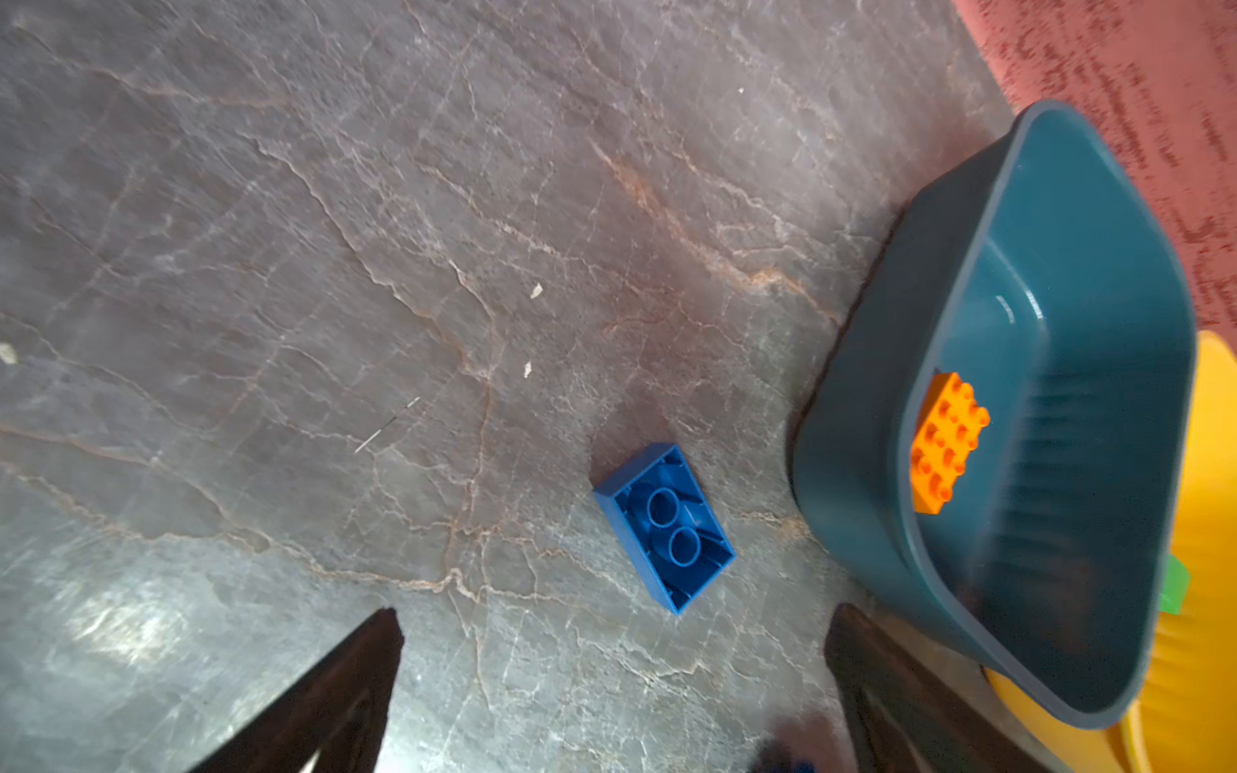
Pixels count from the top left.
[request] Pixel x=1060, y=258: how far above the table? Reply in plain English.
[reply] Relative to the table, the height of pixel x=1060, y=258 is 33 mm.
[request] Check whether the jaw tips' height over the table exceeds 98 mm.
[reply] No.
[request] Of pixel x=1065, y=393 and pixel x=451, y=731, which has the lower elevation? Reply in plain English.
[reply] The one that's lower is pixel x=451, y=731.
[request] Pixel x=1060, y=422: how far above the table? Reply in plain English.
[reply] Measured up from the table, pixel x=1060, y=422 is at 26 mm.
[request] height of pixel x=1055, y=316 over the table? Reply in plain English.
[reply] Measured up from the table, pixel x=1055, y=316 is at 20 mm.
